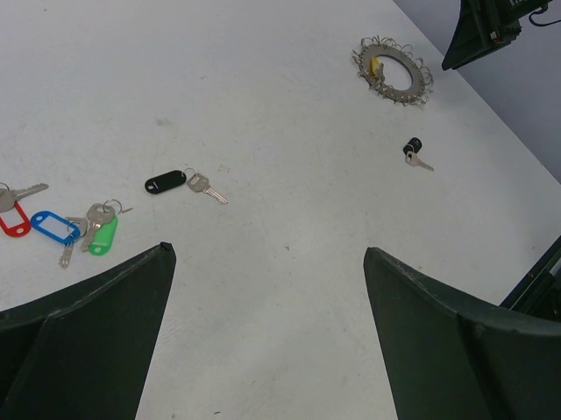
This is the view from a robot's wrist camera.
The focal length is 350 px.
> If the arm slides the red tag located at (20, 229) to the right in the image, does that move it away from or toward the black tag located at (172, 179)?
toward
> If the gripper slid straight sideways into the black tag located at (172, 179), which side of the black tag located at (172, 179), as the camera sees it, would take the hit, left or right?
right
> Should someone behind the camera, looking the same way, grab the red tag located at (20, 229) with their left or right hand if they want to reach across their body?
right
